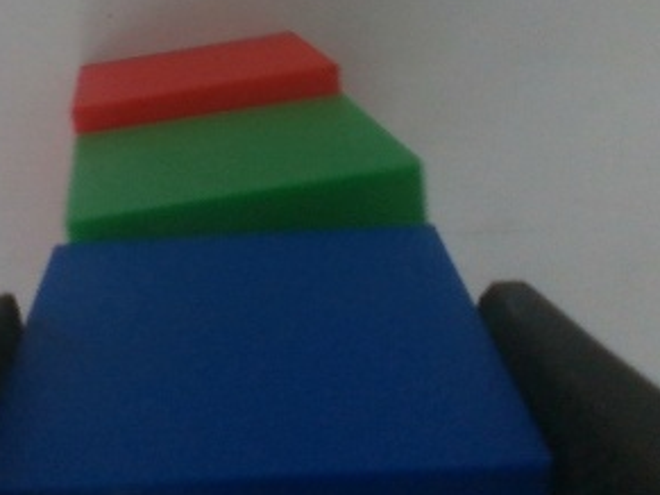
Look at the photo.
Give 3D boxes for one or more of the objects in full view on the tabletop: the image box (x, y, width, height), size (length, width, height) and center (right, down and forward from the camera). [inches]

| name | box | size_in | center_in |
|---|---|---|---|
| red block | [73, 32, 267, 102] | [2.2, 0.5, 1.2] | [-1.1, -1.5, 8.6] |

